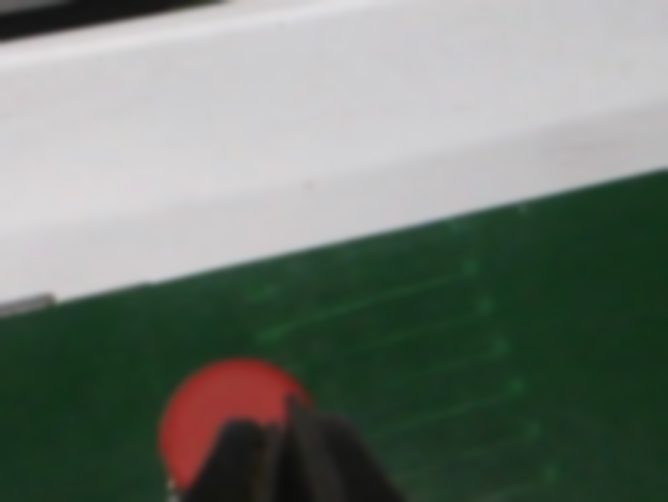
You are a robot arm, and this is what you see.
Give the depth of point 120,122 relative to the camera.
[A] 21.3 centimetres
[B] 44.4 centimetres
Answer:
B
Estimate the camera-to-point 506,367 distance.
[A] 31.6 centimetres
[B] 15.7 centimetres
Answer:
A
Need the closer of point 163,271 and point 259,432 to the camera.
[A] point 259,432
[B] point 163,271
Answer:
A
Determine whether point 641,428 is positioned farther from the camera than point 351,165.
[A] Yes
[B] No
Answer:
B
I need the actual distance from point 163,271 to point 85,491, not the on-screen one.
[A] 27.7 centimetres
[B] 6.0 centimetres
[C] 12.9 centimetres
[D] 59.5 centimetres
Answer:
C
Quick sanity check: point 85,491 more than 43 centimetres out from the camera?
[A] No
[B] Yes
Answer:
A
